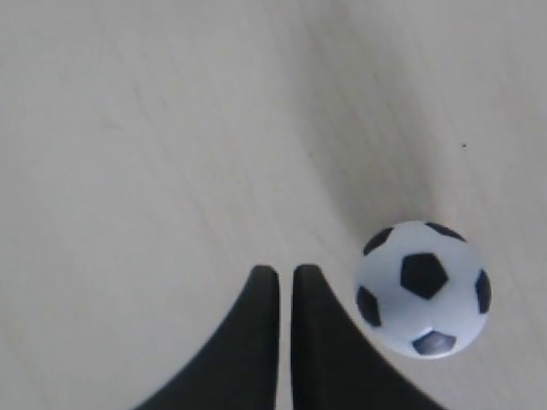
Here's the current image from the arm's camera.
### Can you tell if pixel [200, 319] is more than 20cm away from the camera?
no

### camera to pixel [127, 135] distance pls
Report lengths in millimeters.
roughly 156mm

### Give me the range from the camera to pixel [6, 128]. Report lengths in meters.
roughly 0.161m

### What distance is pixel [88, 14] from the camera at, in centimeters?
roughly 14.9cm

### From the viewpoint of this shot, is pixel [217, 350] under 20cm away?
yes

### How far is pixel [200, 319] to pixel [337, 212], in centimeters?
roughly 5.6cm

